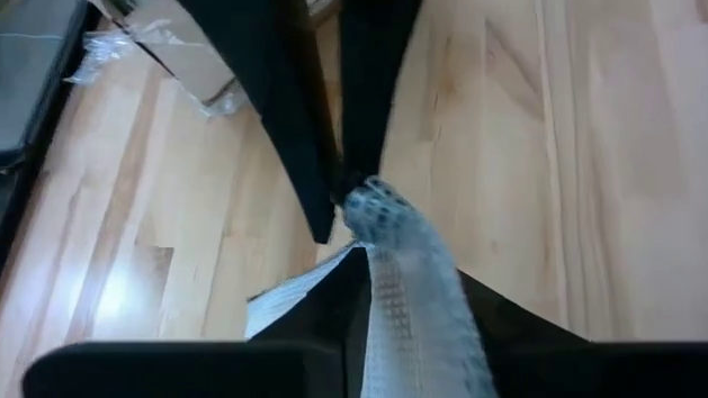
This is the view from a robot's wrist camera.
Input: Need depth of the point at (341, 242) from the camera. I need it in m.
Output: 0.305 m
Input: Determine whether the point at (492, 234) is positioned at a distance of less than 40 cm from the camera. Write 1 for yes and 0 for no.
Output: 1
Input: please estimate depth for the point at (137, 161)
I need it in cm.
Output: 38.4 cm
